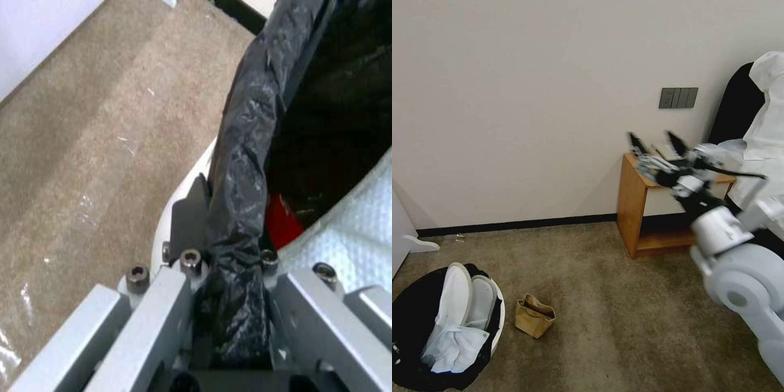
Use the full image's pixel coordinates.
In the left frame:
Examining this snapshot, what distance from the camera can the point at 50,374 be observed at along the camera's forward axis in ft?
0.19

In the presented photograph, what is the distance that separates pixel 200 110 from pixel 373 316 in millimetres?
601

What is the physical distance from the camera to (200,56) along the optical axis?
0.72 metres

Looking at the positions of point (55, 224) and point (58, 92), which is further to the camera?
point (58, 92)

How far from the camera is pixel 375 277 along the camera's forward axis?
13.9cm

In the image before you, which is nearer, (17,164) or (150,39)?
(17,164)

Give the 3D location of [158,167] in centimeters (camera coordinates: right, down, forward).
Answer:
(-7.8, -4.4, 55.2)

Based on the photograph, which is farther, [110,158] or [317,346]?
[110,158]

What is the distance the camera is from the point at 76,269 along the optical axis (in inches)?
16.80

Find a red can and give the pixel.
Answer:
(282, 221)

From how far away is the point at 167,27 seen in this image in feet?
2.39

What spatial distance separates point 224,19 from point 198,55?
17.3 cm

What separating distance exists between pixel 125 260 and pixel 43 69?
35.9cm

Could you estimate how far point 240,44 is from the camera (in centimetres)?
80.0

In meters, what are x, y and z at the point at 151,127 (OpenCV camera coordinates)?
(-0.099, -0.114, 0.584)

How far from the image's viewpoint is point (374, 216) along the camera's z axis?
0.485 feet

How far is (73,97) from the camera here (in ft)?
1.80

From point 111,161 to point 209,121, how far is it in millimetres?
248
